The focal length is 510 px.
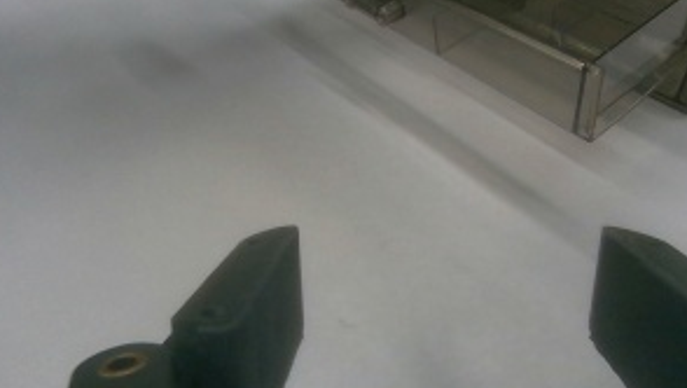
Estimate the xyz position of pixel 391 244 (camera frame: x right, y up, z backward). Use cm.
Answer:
(1.9, -2.0, -19.5)

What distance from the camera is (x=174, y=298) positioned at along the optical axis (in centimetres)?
19.7

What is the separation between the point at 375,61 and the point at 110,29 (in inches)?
6.96

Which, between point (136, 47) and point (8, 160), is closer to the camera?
point (8, 160)

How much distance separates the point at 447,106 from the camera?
24.4 cm

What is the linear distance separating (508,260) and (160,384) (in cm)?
14.5

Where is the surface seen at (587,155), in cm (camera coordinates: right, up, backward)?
(10.5, 1.7, -20.8)

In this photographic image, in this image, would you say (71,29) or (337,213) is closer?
(337,213)

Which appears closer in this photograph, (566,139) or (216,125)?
(566,139)

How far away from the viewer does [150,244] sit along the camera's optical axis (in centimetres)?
21.7

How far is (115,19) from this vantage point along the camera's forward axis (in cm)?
34.9

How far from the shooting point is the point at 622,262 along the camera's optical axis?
0.08 m

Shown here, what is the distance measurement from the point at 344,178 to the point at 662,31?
0.13 meters

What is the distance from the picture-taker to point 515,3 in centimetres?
27.8

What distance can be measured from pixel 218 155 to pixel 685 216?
201 mm

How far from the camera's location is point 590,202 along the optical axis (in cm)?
19.2

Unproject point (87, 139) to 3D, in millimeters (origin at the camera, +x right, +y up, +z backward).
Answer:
(-126, 27, -271)

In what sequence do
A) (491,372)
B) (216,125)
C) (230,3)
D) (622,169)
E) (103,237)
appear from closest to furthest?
(491,372)
(622,169)
(103,237)
(216,125)
(230,3)

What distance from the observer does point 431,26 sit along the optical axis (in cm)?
21.2

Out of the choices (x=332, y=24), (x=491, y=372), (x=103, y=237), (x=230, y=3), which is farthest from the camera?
(x=230, y=3)

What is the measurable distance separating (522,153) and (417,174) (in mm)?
47

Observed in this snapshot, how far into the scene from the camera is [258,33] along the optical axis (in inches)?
12.35

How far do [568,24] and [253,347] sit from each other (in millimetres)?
248
